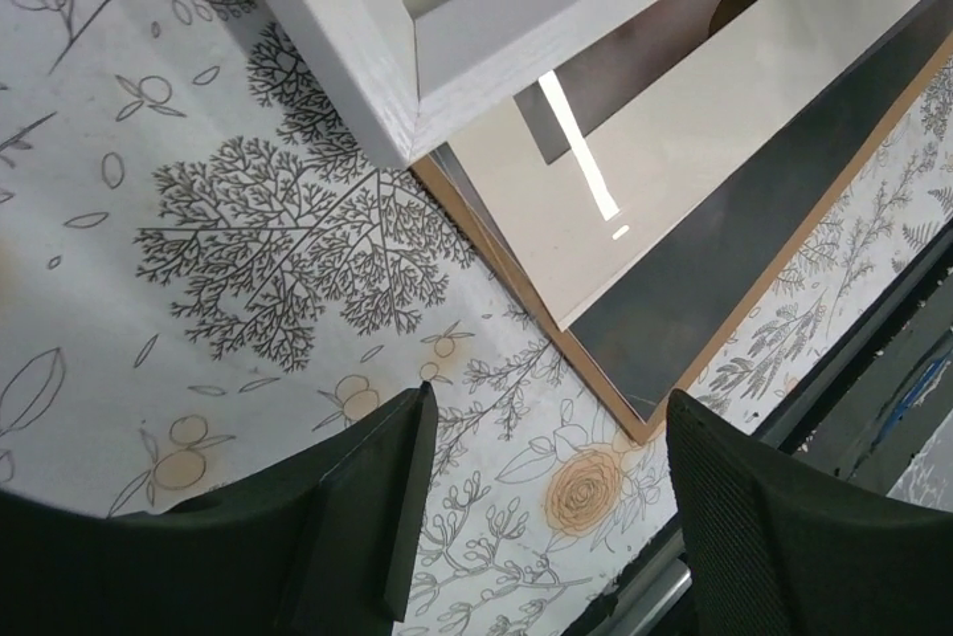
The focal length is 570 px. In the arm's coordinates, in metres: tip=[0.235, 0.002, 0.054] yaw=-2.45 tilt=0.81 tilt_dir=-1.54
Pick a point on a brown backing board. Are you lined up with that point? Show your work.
Brown backing board: pixel (641, 429)
Where the gripper would land, going straight down: (473, 350)
Error right in the image ≈ 0.076 m
Error up in the image ≈ -0.049 m
Image right, in the arm's axes = (cos(yaw), sin(yaw)) = (cos(-2.45), sin(-2.45)) = (-0.770, -0.638)
Image up, in the arm's axes = (-sin(yaw), cos(yaw)) = (0.638, -0.770)
Move = error right × image right + error up × image up = 0.076 × (-0.770, -0.638) + (-0.049) × (0.638, -0.770) = (-0.090, -0.011) m
New position = tip + move = (0.235, 0.002) + (-0.090, -0.011) = (0.145, -0.009) m
Distance to move = √((-0.090)² + (-0.011)²) = 0.091 m
Lined up (within 0.02 m)? 0.091 ≥ 0.02, so no
